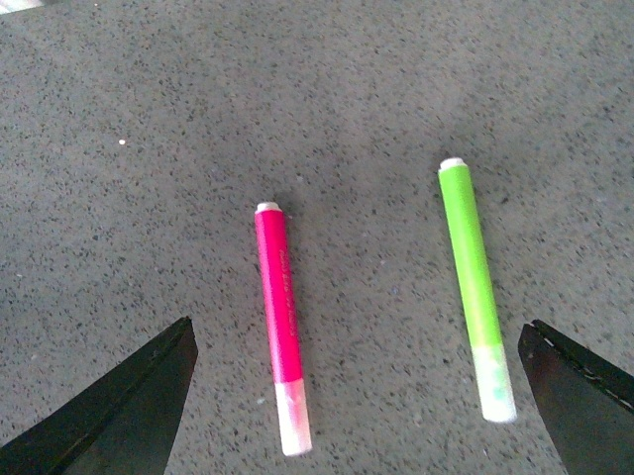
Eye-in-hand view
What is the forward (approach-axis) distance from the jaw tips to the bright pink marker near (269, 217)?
~4.6 in
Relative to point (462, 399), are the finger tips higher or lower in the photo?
higher
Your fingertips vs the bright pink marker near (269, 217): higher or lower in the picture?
lower
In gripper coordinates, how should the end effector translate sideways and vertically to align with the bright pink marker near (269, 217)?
1.3 in left; 1.0 in down
